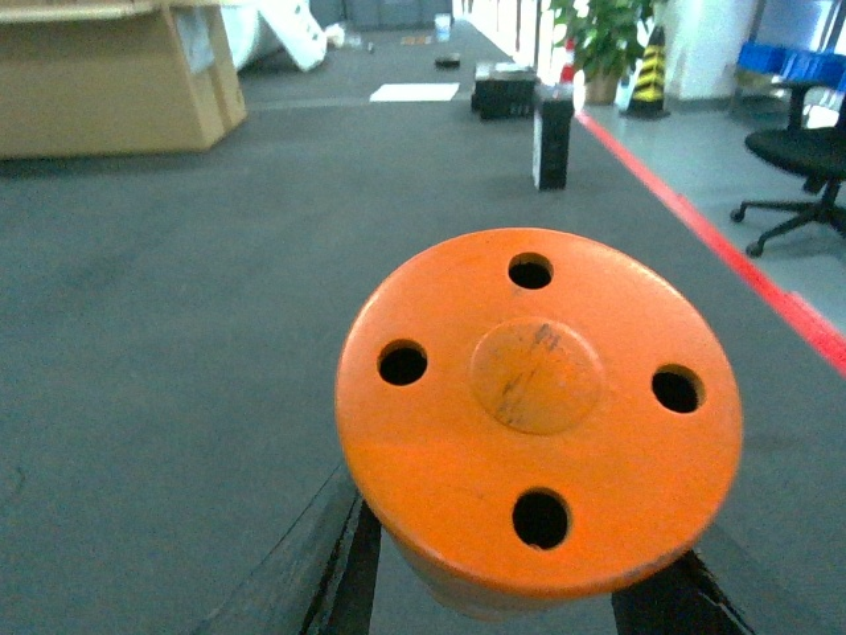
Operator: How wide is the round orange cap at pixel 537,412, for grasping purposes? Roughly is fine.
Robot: approx. 5 centimetres
